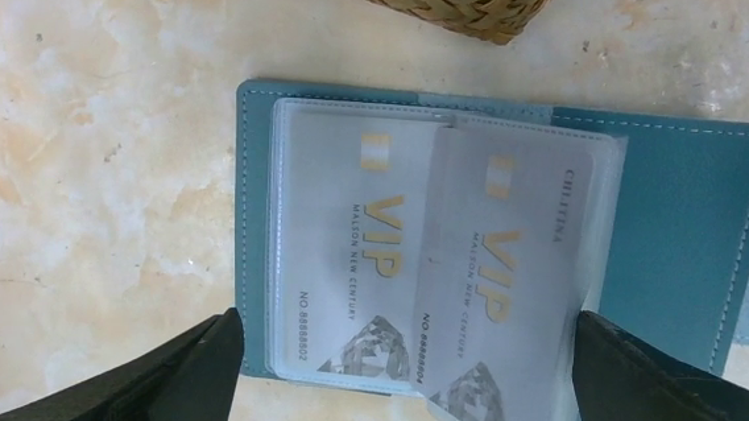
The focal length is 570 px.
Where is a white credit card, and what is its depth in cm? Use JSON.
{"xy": [352, 166], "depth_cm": 16.8}
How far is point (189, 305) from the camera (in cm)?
21.1
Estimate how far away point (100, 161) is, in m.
0.201
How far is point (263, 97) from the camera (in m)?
0.176
